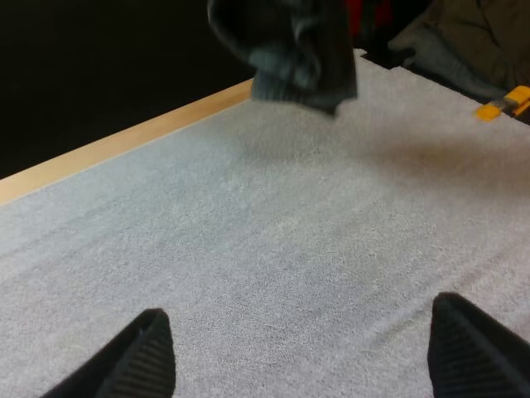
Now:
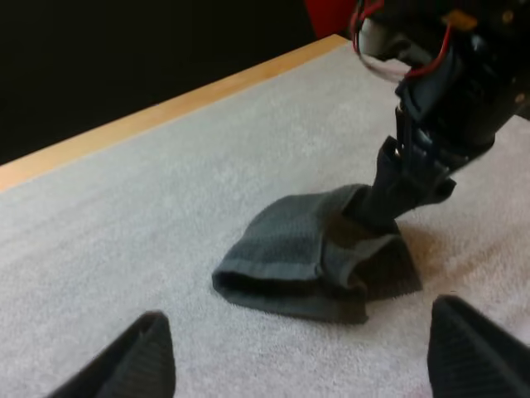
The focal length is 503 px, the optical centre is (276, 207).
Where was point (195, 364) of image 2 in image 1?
[203, 374]
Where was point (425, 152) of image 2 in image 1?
moved
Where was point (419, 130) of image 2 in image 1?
moved
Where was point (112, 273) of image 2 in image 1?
[120, 282]
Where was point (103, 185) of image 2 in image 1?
[110, 194]
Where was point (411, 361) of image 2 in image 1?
[419, 371]
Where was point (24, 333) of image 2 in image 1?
[33, 343]
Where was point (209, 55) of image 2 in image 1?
[214, 64]
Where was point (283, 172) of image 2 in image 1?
[289, 181]
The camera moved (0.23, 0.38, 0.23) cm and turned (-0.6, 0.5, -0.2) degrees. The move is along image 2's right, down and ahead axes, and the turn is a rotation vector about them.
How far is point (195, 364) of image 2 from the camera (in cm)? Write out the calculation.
Match in image 1: (203, 374)
Lens distortion: small
Corrected for the turn = (203, 374) rotated by (0.6, -0.5, 0.2) degrees = (198, 368)
Disparity in y = 368 − 364 = 4 px, too small to triangulate
Depth by eye ≈ 41.9 cm
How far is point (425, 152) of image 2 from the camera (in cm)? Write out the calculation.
Match in image 1: it moved, so can't triangulate
Depth by eye ≈ 32.0 cm
